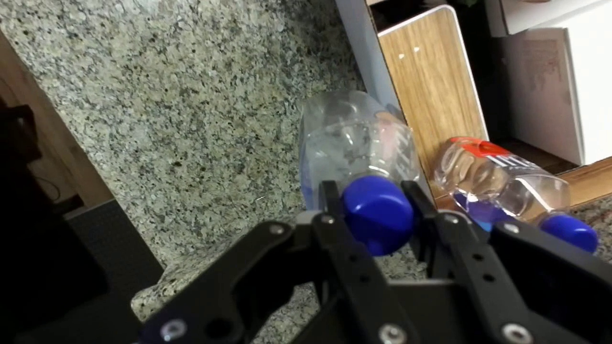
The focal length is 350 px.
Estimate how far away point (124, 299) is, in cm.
170.2
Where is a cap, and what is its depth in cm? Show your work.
Position in the image: (379, 214)
Endpoints: (355, 180), (400, 247)
Span in the image = √((400 − 355)² + (247 − 180)²) = 81 px
Real span ≈ 3.4 cm
Distance = focal length × real span / span in the image = 350 × 3.4 / 81 = 14.7 cm
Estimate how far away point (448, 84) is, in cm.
37.7
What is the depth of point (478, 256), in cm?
9.8
